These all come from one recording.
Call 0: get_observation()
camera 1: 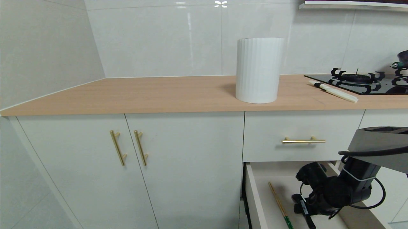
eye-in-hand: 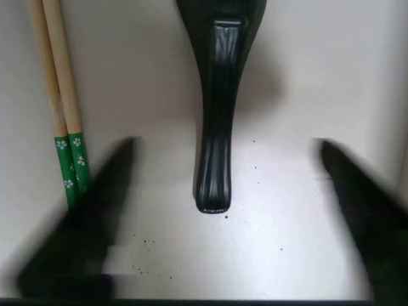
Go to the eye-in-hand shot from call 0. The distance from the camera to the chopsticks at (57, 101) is 16 centimetres.
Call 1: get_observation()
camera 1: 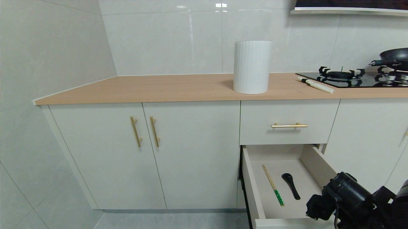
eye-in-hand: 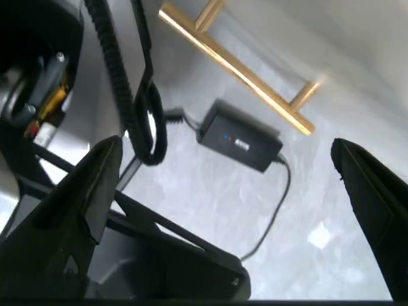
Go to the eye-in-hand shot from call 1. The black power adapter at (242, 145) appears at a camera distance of 80 centimetres.
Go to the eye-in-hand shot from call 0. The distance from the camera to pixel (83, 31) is 15 centimetres.
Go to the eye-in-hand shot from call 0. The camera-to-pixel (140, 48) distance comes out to 16 centimetres.
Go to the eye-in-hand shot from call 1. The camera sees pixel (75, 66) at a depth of 42 centimetres.
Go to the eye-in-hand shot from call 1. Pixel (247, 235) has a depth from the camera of 104 centimetres.
